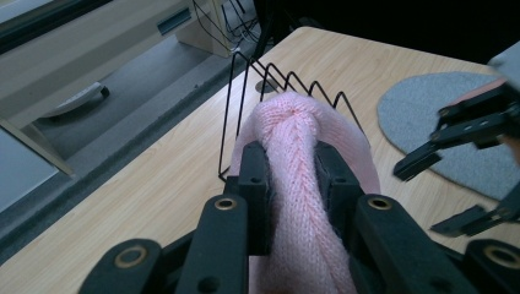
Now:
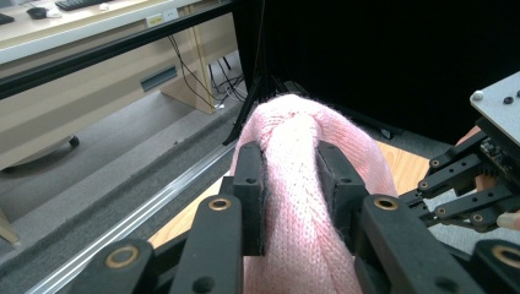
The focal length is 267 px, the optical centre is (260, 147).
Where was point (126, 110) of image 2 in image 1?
[148, 61]
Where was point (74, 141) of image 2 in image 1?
[104, 91]
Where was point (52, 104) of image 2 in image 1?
[81, 49]
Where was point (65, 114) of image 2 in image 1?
[94, 59]
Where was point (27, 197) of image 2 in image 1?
[74, 140]
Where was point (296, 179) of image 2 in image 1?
moved
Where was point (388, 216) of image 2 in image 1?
on the gripper
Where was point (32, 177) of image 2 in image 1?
[74, 123]
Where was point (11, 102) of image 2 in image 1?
[47, 47]
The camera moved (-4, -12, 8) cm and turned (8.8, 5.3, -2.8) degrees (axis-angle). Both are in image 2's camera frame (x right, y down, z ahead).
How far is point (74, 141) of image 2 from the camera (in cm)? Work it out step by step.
Match in image 1: (104, 91)
Lens distortion: small
Corrected for the turn = (104, 91) rotated by (-8.8, -5.3, 2.8) degrees = (75, 122)
Parallax in y = 122 - 141 = -19 px
Pixels from centre = 122 - 147 = -25 px
Depth = (focal length * move down - pixels from centre * move ahead) / parallax = (267 * (-12) - (-25) * 8) / (-19) = (-3204 - (-200)) / (-19) = -3004 / (-19) = 158.1 cm
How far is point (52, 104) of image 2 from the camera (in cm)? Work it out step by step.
Match in image 1: (81, 49)
Lens distortion: small
Corrected for the turn = (81, 49) rotated by (-8.8, -5.3, 2.8) degrees = (57, 79)
Parallax in y = 79 - 104 = -25 px
Pixels from centre = 79 - 147 = -68 px
Depth = (focal length * move down - pixels from centre * move ahead) / parallax = (267 * (-12) - (-68) * 8) / (-25) = (-3204 - (-544)) / (-25) = -2660 / (-25) = 106.4 cm
